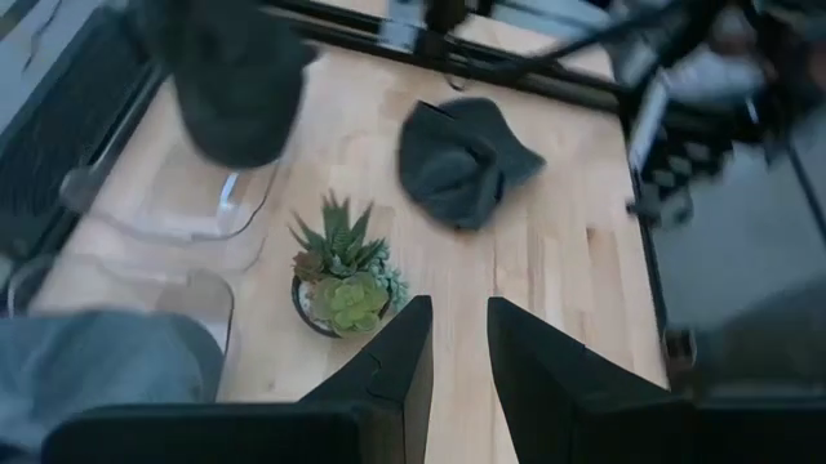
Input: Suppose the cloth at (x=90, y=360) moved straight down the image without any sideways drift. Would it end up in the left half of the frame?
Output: Yes.
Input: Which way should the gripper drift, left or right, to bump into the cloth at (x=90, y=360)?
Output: Left.
